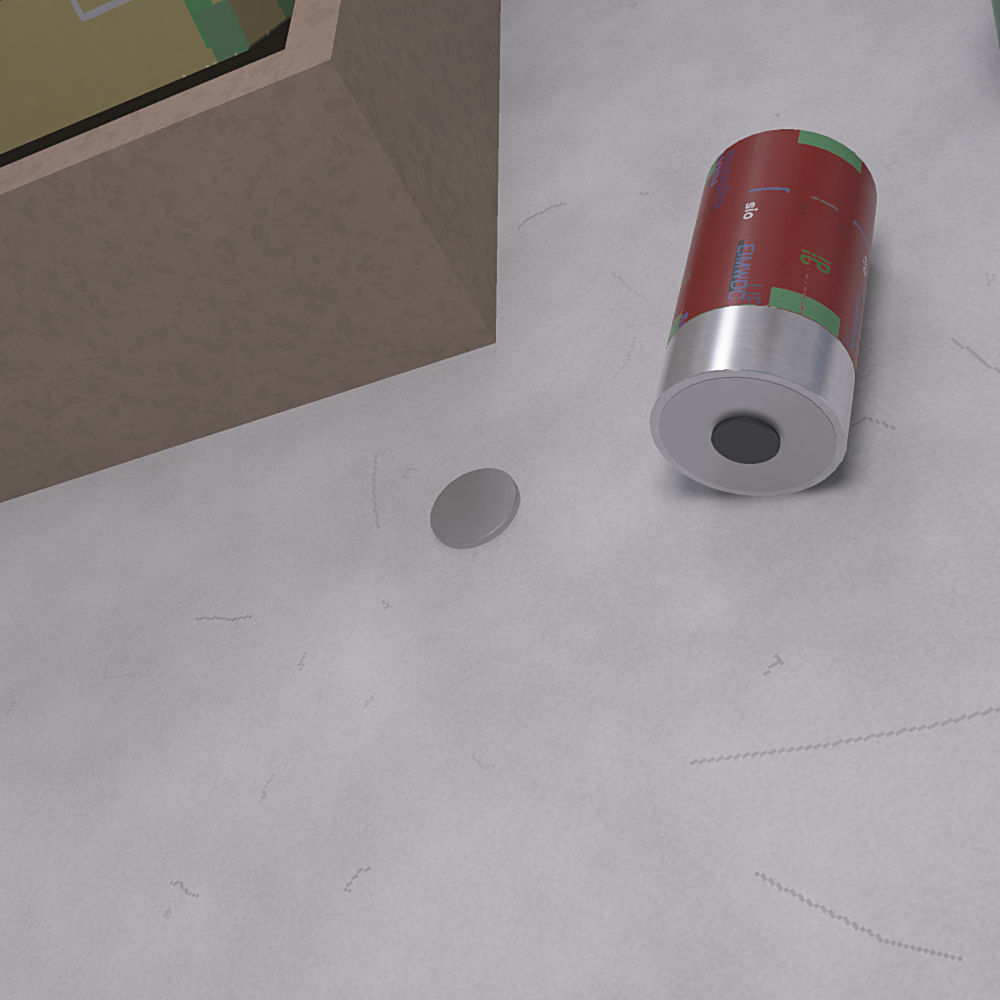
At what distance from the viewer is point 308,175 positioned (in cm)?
26.5

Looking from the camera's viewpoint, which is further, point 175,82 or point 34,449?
point 175,82

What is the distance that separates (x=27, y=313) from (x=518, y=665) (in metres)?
0.138

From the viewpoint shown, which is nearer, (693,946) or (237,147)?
(693,946)

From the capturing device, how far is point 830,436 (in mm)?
222

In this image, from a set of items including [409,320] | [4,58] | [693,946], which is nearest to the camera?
[693,946]

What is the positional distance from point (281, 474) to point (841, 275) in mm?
131

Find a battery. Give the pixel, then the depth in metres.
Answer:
(769,317), 0.221 metres

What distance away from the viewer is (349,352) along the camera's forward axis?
11.82 inches

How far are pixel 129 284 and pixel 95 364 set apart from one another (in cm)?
2.6

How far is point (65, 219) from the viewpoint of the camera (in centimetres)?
27.4

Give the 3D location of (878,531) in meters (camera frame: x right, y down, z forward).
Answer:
(0.063, 0.005, 0.225)

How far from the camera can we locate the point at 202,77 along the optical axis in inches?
17.44

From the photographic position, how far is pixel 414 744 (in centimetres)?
23.7

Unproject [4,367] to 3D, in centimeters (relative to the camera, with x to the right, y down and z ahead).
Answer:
(-11.2, -3.0, 30.4)

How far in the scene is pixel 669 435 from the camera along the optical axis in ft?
0.760

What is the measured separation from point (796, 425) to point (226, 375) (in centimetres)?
14.0

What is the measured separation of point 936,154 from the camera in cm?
27.7
